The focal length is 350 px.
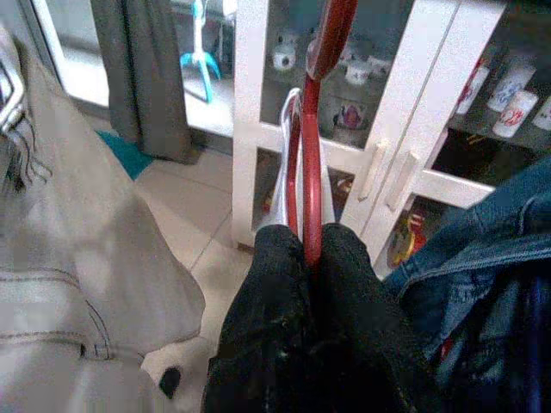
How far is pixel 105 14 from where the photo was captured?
90.2 centimetres

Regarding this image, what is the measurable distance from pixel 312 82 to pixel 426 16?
556mm

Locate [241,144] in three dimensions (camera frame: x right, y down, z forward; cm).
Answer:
(-7.7, -13.0, 79.1)

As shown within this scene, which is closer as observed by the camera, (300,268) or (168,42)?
(300,268)

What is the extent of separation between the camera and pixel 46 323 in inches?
8.17

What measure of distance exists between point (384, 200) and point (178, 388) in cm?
65.8

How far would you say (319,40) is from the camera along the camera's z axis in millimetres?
75

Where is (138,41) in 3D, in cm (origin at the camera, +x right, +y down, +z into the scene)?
(-37.1, -43.5, 94.2)

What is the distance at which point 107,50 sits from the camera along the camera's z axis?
3.195 ft

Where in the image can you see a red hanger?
[310, 171]

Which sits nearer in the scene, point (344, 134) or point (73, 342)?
point (73, 342)

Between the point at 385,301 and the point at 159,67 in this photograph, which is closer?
the point at 385,301

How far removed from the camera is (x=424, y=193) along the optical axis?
0.735m

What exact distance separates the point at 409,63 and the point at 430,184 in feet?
0.847

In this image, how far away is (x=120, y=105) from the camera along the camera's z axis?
43.43 inches

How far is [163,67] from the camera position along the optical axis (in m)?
1.009

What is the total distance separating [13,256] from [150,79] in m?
0.933

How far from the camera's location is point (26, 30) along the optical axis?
128.1cm
